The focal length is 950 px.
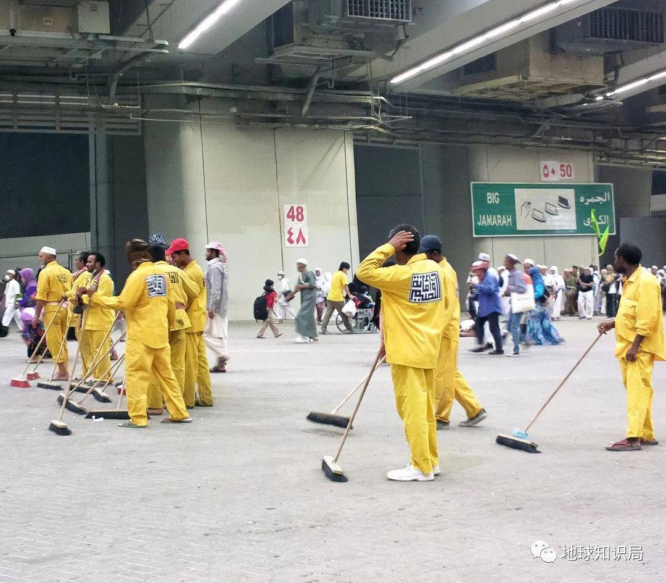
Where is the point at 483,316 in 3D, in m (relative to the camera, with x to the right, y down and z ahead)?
(2.64, 0.44, 16.62)

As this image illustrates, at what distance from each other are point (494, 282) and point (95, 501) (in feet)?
36.0

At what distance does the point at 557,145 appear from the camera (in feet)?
109

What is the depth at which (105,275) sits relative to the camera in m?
12.3

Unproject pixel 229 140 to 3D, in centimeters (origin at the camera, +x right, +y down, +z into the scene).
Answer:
(-292, -426, 2686)

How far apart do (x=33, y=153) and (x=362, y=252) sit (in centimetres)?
1367

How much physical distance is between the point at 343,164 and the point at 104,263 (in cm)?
1782

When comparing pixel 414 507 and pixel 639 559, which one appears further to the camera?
pixel 414 507

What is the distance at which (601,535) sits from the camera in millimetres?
5391

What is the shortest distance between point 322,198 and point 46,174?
14.7 meters

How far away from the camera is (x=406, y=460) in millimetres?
7590

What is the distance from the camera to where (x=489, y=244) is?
32094 mm

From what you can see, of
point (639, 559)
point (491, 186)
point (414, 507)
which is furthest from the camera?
point (491, 186)

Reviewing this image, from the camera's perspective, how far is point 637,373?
25.8ft

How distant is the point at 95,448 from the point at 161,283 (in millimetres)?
1867

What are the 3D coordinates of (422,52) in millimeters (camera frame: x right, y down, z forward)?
(2318, -6180, 24531)

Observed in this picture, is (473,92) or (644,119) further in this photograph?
(644,119)

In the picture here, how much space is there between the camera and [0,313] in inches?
1112

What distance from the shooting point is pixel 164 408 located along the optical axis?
10555mm

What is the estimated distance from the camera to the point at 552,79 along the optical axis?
2667 cm

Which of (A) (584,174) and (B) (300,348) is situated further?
(A) (584,174)

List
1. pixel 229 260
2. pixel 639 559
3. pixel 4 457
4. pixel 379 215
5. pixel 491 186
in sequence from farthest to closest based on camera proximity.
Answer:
pixel 379 215
pixel 491 186
pixel 229 260
pixel 4 457
pixel 639 559

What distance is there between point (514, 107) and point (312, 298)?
14.3 metres
